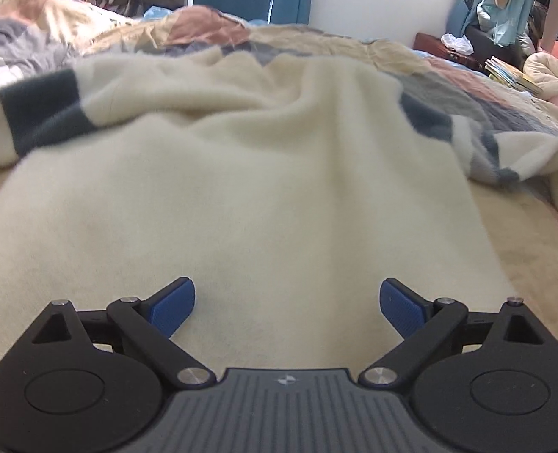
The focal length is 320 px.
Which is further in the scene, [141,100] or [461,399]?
[141,100]

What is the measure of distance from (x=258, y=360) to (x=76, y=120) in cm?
26.3

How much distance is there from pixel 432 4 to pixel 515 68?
2.825 ft

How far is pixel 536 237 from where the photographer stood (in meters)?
0.27

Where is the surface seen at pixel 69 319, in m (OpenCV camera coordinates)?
(-0.062, 0.029, 0.077)

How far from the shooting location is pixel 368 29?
1.88 meters

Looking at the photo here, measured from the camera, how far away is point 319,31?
659 millimetres

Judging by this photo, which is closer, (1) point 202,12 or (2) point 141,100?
(2) point 141,100

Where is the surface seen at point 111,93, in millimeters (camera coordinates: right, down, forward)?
(-163, -125, 254)

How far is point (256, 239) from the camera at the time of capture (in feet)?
0.62

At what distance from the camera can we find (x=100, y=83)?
26.4 cm

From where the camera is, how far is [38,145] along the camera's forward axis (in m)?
0.23

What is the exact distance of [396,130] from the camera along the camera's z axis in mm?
304

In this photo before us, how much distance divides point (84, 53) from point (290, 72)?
471 mm

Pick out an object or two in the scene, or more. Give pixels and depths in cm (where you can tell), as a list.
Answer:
- patchwork quilt (543, 264): 24.2 cm
- cream sweater (246, 179)

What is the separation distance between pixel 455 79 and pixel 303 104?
0.45 meters

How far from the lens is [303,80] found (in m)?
0.37

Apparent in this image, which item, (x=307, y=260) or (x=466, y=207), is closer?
(x=307, y=260)
